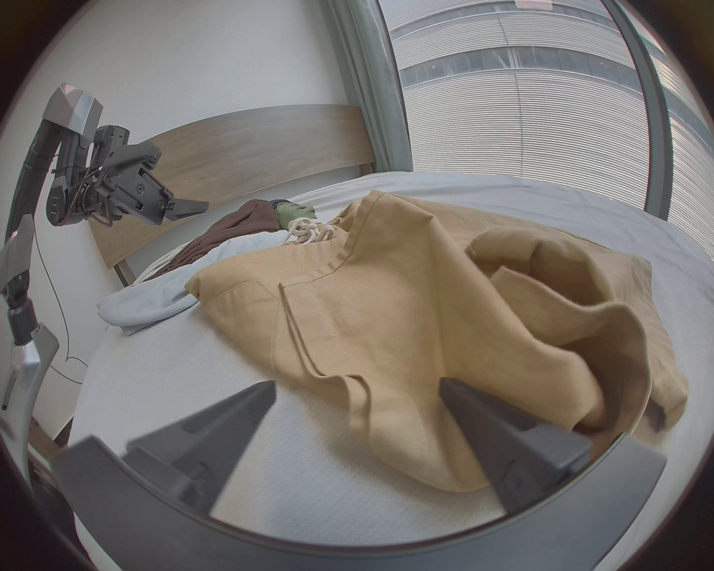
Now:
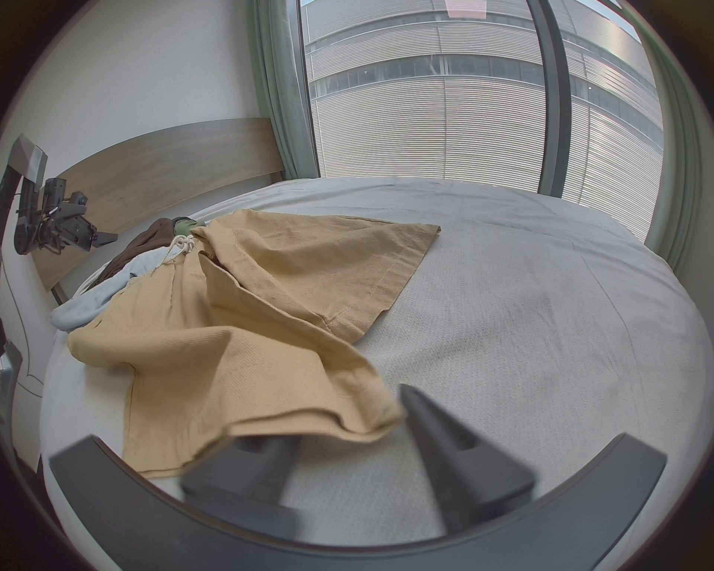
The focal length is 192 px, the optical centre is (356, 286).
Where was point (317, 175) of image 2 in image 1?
[411, 169]
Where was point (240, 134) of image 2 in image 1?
[330, 121]
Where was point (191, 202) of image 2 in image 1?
[281, 187]
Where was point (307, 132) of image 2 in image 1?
[402, 121]
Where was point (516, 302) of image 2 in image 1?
out of view
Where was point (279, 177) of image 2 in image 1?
[370, 168]
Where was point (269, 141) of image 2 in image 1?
[360, 130]
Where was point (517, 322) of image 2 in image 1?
out of view
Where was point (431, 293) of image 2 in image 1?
out of view
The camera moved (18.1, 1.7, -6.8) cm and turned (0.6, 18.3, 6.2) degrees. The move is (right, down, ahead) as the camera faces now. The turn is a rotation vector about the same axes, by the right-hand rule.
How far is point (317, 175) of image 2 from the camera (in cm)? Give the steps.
In image 1: (411, 169)
Lens distortion: too large to triangulate
Estimated depth ~ 113.7 cm
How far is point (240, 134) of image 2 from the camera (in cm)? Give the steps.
In image 1: (330, 121)
Lens distortion: too large to triangulate
Estimated depth ~ 85.3 cm
